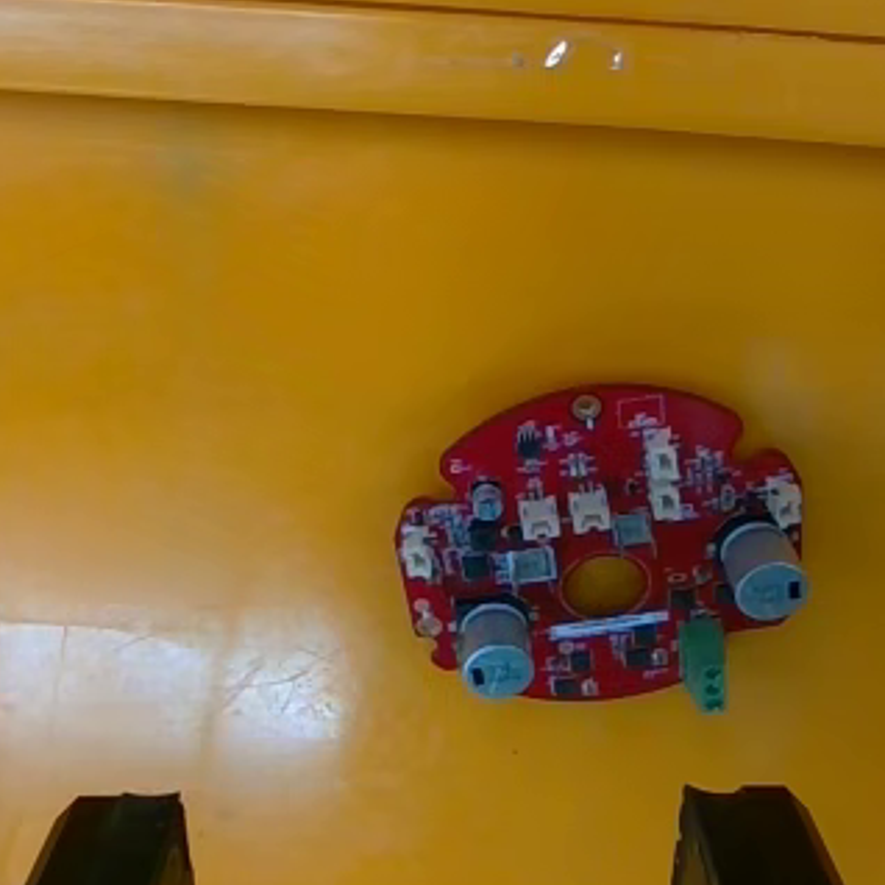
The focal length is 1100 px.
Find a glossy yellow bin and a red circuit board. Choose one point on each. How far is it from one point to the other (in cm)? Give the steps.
Glossy yellow bin: at (218, 12), depth ≈ 15.8 cm
Red circuit board: at (660, 482), depth ≈ 23.9 cm
Gap across the image ≈ 11.4 cm
Depth gap = 23.9 - 15.8 = 8.1 cm
Total distance = √(gap across the image² + depth gap²) = √(11.4² + 8.1²) = 14.0 cm
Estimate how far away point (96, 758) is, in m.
0.281
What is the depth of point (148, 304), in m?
0.241
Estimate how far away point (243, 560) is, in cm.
26.2
